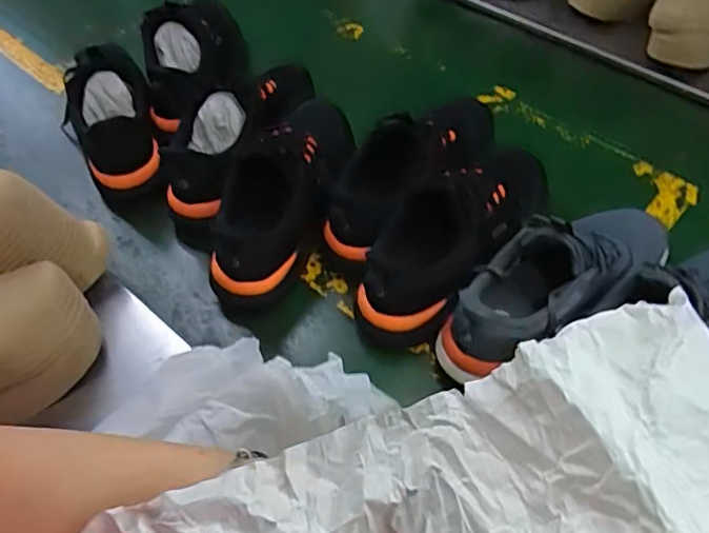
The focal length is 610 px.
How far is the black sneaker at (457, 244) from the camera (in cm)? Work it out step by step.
Opposite edges: (527, 150), (360, 319)
Physical size across the view ≈ 26.5 cm
Apparent size = √((527 - 360)² + (319 - 150)²) = 238 px
Depth = focal length · physical size / apparent size = 610 · 26.5 / 238 = 67.9 cm
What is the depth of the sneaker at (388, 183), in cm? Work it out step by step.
Opposite edges: (326, 259), (488, 107)
Physical size across the view ≈ 27.4 cm
Apparent size = √((488 - 326)² + (259 - 107)²) = 222 px
Depth = focal length · physical size / apparent size = 610 · 27.4 / 222 = 75.3 cm
